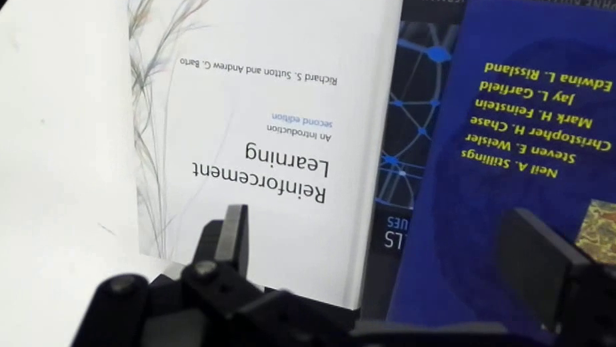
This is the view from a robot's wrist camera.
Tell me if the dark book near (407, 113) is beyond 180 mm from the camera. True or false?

true

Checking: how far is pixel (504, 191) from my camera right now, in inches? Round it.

Roughly 9 in from the viewpoint.

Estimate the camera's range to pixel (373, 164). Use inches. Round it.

That's 12 in.

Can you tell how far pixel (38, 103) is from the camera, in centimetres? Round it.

Its depth is about 40 cm.

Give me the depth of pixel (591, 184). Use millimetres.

About 217 mm from the camera.

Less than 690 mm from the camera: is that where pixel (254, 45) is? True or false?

true

